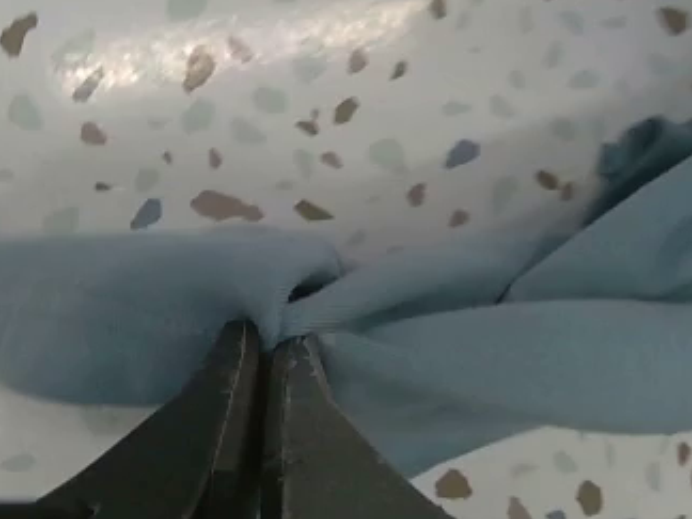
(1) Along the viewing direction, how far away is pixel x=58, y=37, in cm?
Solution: Approximately 32.6 centimetres.
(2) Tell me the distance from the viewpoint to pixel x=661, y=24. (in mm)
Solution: Approximately 423 millimetres.
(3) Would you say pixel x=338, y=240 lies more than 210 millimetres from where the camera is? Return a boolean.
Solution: True
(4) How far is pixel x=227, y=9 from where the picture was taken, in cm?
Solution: Approximately 34.8 centimetres.
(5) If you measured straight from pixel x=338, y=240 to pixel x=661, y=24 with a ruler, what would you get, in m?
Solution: Approximately 0.205 metres.
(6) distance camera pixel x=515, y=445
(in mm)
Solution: Approximately 412 millimetres.
